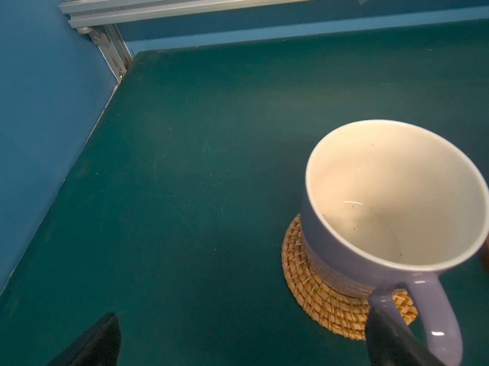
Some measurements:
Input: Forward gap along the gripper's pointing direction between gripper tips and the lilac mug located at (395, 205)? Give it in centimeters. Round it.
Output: Around 8 cm to go.
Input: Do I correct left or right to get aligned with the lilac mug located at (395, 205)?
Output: Right for the lilac mug located at (395, 205).
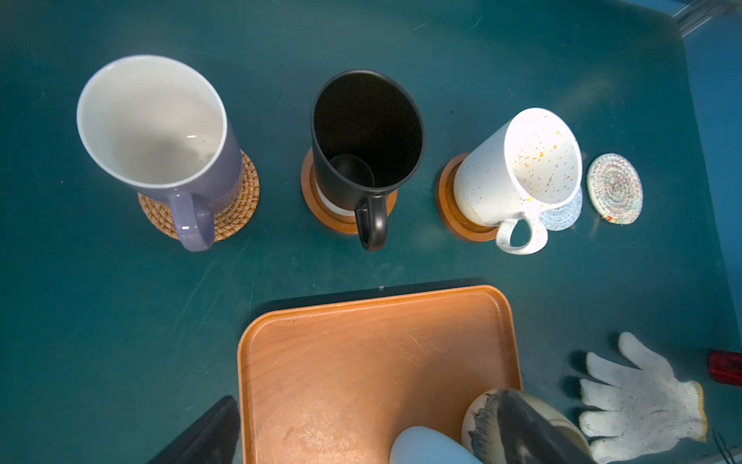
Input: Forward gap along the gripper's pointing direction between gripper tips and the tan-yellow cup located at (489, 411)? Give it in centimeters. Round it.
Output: Around 10 cm to go.
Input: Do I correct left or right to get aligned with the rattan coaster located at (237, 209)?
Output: Left for the rattan coaster located at (237, 209).
